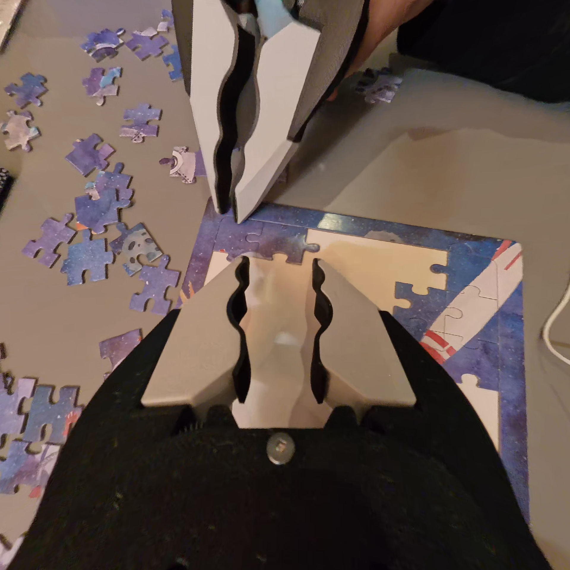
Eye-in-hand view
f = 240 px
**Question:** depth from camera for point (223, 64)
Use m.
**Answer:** 0.118 m

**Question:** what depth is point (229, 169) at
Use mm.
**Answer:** 155 mm

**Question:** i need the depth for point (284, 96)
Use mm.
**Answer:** 115 mm

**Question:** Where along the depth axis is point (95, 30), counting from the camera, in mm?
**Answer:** 226 mm

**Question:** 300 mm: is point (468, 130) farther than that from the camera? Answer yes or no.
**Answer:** no

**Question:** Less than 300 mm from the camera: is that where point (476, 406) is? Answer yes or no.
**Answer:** yes

